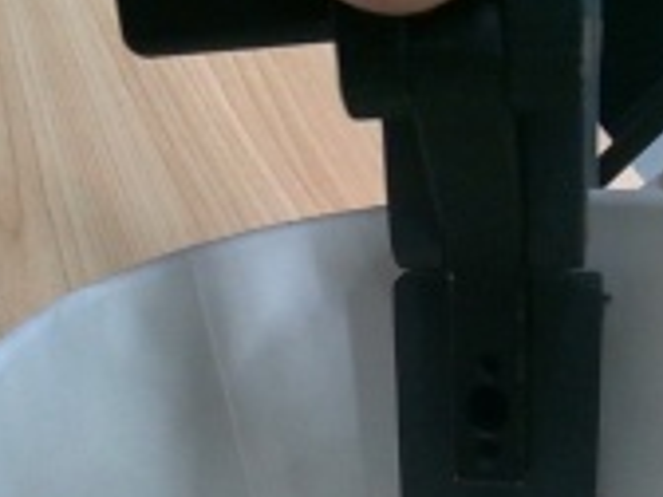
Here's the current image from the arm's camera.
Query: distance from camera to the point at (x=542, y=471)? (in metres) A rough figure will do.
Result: 0.09 metres
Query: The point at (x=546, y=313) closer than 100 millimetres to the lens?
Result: yes
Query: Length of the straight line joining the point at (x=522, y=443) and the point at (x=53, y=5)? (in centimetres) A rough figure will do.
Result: 24 centimetres
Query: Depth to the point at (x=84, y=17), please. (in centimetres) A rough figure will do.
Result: 29 centimetres
